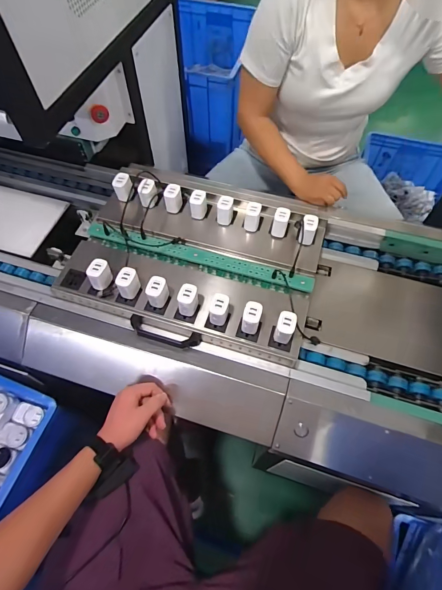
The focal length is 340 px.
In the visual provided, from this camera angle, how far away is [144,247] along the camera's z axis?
28.14 inches

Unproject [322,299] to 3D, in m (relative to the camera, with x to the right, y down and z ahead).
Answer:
(0.258, 0.012, 0.865)

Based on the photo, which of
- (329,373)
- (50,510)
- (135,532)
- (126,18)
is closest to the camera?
(50,510)

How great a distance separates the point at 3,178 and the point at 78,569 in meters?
0.911

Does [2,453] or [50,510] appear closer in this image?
[50,510]

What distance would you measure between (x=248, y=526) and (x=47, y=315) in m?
0.813

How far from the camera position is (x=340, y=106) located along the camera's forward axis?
76.4 cm

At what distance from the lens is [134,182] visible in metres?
0.740

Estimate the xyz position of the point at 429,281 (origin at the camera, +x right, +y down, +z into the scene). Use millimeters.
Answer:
(450, -29, 734)

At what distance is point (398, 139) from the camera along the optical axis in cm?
147.9

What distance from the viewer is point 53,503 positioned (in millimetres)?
457

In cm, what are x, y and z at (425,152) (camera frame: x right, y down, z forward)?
(88.9, -62.0, 147.8)

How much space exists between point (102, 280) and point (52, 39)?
1.281 feet

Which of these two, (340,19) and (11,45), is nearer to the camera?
(11,45)

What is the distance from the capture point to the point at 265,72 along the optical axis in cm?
70.9

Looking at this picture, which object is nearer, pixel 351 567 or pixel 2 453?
pixel 351 567

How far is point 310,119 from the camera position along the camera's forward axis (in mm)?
792

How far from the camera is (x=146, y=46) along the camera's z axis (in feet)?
2.596

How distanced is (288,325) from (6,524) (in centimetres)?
47.0

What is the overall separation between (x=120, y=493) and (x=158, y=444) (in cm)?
10.4

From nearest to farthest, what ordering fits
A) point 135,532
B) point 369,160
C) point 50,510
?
point 50,510 < point 135,532 < point 369,160

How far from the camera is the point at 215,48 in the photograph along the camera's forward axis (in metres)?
1.469

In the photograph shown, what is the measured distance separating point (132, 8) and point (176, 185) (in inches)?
14.54
